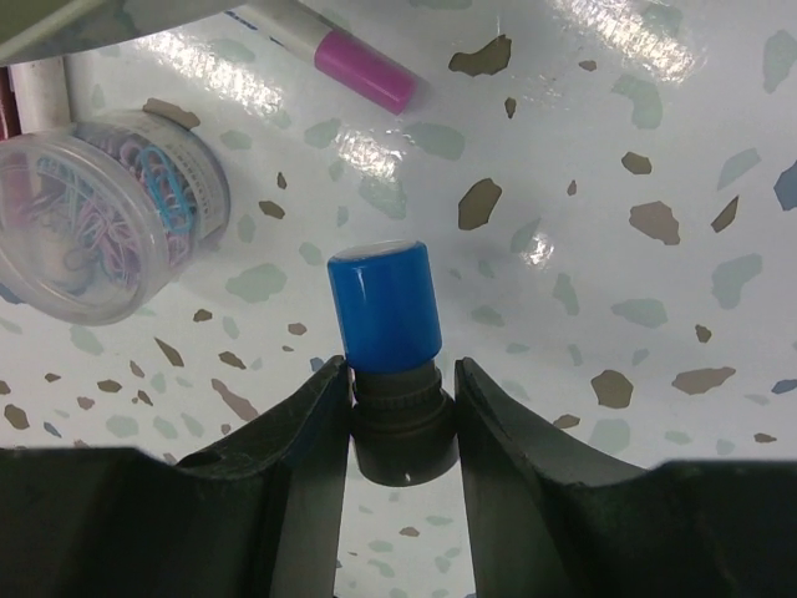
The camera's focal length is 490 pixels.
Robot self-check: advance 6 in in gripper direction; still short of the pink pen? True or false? false
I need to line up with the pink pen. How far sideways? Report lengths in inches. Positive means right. -0.8
